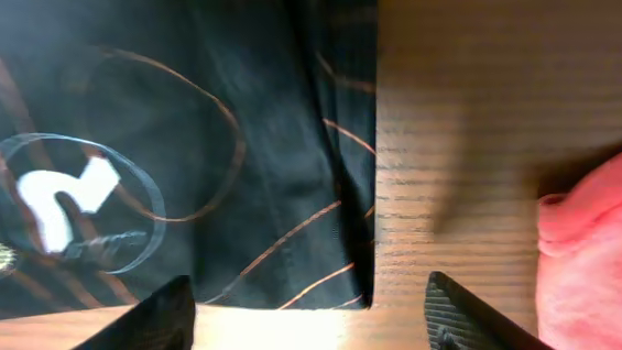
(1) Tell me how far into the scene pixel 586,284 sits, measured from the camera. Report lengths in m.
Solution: It's about 0.103 m away.
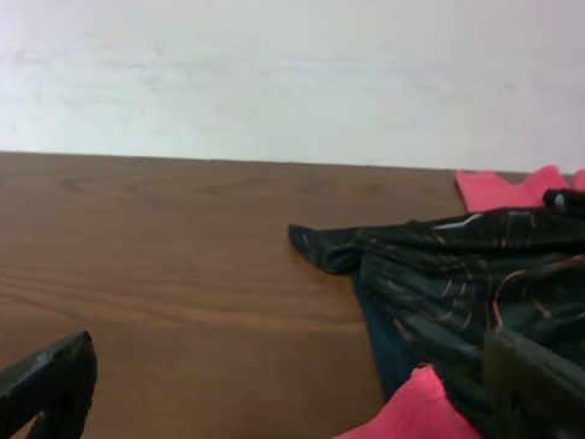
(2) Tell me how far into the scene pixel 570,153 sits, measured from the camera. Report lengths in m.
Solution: It's about 0.580 m away.
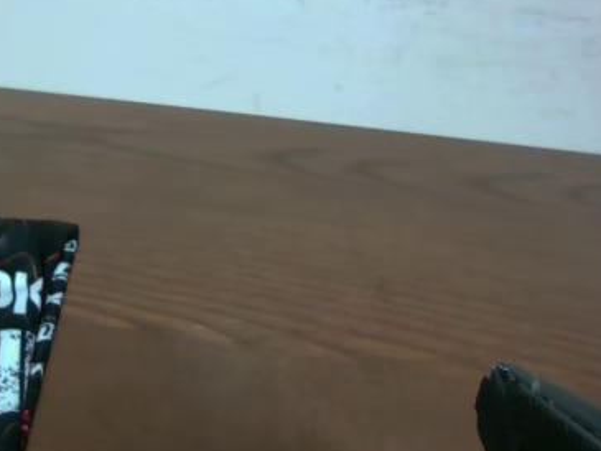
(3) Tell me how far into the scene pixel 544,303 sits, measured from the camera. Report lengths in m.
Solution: It's about 0.406 m away.
